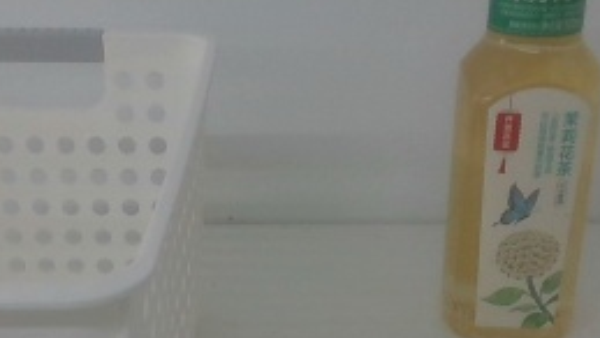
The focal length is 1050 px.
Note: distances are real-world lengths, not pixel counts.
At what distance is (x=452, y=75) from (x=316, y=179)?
3.94 inches

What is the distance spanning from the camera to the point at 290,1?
1.942ft

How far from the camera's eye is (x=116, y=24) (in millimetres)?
593

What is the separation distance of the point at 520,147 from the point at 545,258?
0.057 metres

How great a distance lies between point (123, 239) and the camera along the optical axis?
52.6 centimetres

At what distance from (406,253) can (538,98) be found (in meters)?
0.174

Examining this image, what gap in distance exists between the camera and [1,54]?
1.613 ft

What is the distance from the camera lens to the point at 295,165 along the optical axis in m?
0.630

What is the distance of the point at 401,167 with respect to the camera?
0.633m

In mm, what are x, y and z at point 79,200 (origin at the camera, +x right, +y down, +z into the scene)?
(-109, 15, 517)

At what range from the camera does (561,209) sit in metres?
0.477

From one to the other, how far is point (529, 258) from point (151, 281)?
0.818 feet

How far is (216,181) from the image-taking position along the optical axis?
63.3cm

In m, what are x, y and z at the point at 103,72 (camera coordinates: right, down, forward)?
(-0.094, -0.046, 0.504)

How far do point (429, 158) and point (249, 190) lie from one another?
110mm

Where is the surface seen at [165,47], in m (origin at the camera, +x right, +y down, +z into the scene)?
(-0.063, -0.056, 0.494)

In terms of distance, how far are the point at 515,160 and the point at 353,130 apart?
169mm

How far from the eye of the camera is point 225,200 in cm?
63.8
